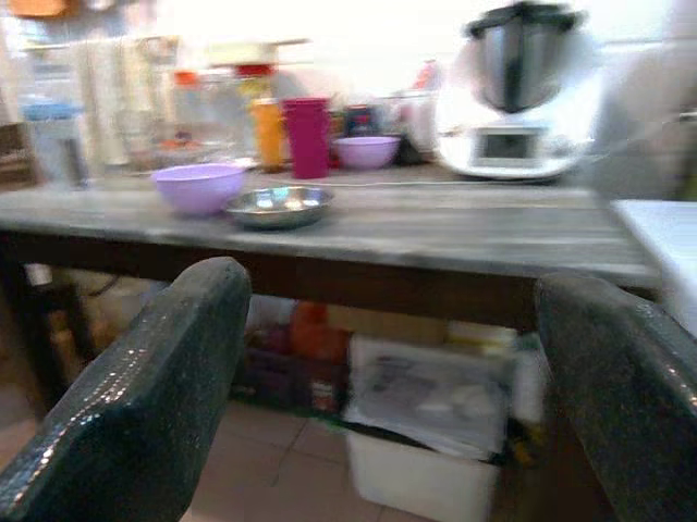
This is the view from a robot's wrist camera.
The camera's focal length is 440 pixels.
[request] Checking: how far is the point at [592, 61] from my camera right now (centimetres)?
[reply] 82.1 cm
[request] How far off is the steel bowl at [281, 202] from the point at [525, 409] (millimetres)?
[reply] 651 mm
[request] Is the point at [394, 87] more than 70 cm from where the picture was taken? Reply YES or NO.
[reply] YES
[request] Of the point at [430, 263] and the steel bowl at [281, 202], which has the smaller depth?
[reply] the point at [430, 263]
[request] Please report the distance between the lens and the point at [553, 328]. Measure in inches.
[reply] 3.7 in
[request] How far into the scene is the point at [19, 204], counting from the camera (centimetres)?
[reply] 83.9 cm
